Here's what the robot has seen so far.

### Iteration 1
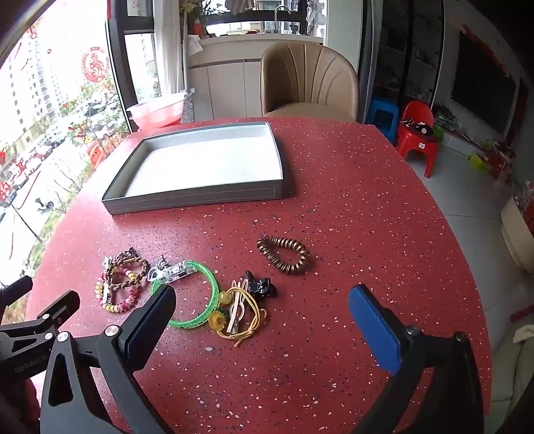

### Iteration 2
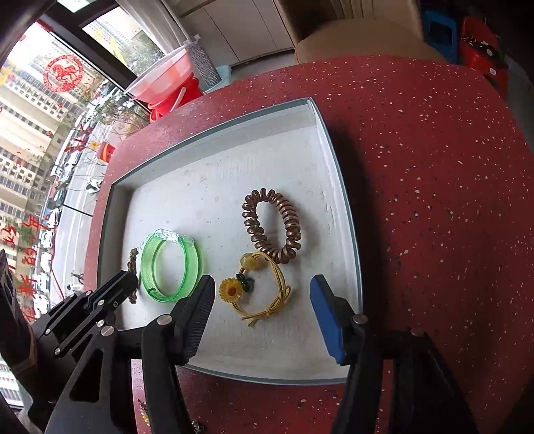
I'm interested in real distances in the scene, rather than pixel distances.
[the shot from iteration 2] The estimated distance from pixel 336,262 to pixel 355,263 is 32 mm.
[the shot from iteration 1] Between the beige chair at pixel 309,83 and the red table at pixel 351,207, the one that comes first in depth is the red table.

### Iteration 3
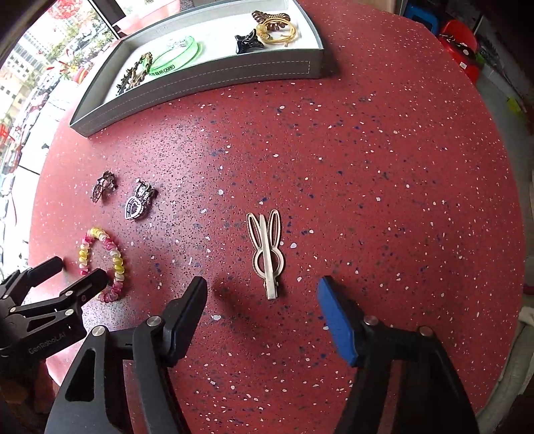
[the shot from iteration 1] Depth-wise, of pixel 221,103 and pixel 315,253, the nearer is pixel 315,253.

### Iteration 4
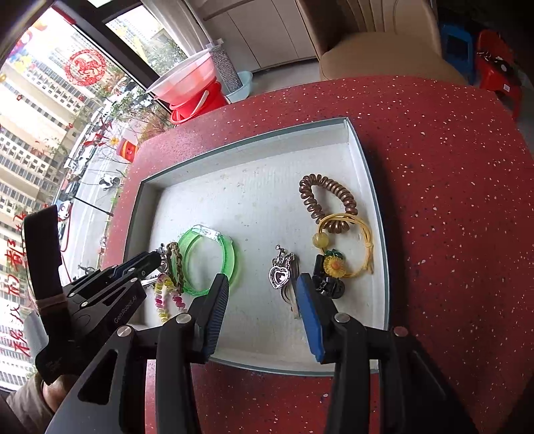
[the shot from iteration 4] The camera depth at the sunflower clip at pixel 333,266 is 147 mm.
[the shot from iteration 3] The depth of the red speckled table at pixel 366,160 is 131 mm.

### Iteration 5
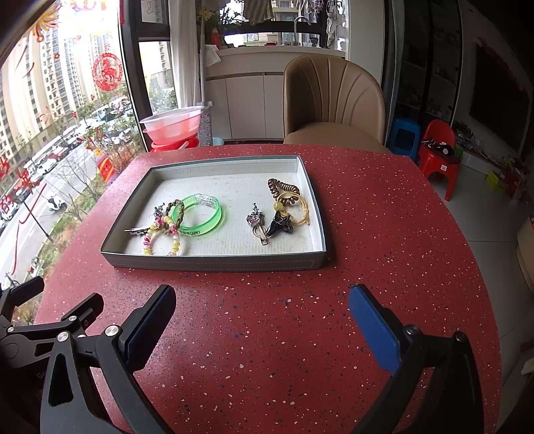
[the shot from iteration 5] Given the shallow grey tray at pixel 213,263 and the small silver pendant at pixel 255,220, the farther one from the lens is the small silver pendant.

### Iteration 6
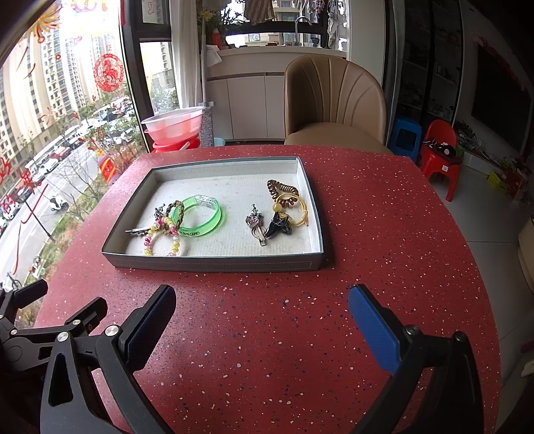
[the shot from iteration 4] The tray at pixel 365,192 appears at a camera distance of 154 mm.
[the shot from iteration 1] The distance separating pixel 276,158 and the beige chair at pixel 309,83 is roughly 949 mm.
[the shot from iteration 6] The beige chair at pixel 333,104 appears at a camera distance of 889 mm.
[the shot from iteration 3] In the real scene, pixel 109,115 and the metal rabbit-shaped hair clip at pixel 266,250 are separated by 221 mm, point to point.
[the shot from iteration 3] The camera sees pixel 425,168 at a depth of 125 mm.
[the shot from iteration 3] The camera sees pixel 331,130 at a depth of 138 mm.
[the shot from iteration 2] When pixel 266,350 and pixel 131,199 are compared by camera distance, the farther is pixel 131,199.
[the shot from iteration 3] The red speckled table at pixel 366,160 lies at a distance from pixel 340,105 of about 55 mm.
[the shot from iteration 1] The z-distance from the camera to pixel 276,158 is 311 mm.
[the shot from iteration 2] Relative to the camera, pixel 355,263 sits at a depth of 108 mm.
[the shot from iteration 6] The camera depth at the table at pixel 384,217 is 288 mm.
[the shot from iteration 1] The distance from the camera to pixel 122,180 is 316 mm.
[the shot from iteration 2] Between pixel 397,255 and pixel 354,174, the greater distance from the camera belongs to pixel 354,174.
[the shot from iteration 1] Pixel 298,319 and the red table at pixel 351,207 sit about 180 mm from each other.
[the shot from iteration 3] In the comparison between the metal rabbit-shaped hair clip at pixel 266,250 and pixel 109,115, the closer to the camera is the metal rabbit-shaped hair clip at pixel 266,250.
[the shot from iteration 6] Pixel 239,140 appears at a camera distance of 1651 mm.
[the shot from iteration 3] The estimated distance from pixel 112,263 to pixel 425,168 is 278 mm.
